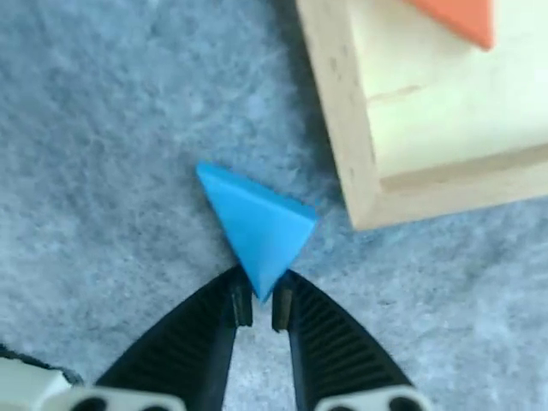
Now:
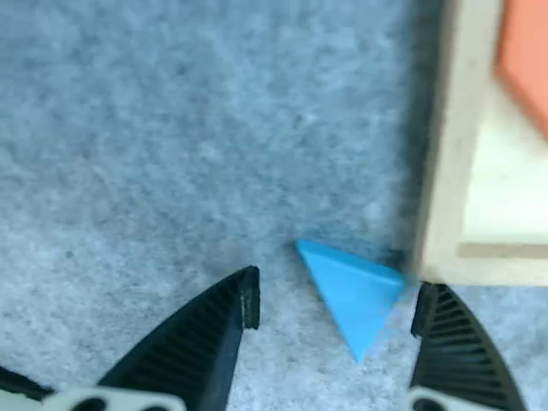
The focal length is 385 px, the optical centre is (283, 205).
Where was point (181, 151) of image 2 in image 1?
[33, 68]
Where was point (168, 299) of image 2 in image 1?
[73, 238]
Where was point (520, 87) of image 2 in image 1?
out of view
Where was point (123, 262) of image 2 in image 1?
[19, 201]
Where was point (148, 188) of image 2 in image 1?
[15, 116]
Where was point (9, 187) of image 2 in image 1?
out of view
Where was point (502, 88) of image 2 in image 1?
out of view
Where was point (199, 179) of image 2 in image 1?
[58, 97]
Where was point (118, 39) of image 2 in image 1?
out of view
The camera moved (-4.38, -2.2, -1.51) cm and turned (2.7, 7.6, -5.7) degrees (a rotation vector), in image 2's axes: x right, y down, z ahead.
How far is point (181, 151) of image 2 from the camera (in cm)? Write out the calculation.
Same point in image 1: (33, 68)
Lens distortion: small
Corrected for the turn = (33, 68) rotated by (-2.7, -7.6, 5.7) degrees = (-25, 47)
Disparity in x = -25 − 181 = -206 px
Pixels from centre = -25 − 283 = -308 px
Depth = (focal length × move right − pixels from centre × move ahead) ÷ disparity = (385 × (-4.38) − (-308) × (-1.51)) ÷ (-206) = (-1686.3 − 465.08) ÷ (-206) = -2151.38 ÷ (-206) = 10.4 cm
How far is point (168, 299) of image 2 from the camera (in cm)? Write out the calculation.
Same point in image 1: (73, 238)
Lens distortion: small
Corrected for the turn = (73, 238) rotated by (-2.7, -7.6, 5.7) degrees = (-3, 234)
Disparity in x = -3 − 168 = -171 px
Pixels from centre = -3 − 283 = -286 px
Depth = (focal length × move right − pixels from centre × move ahead) ÷ disparity = (385 × (-4.38) − (-286) × (-1.51)) ÷ (-171) = (-1686.3 − 431.86) ÷ (-171) = -2118.16 ÷ (-171) = 12.4 cm
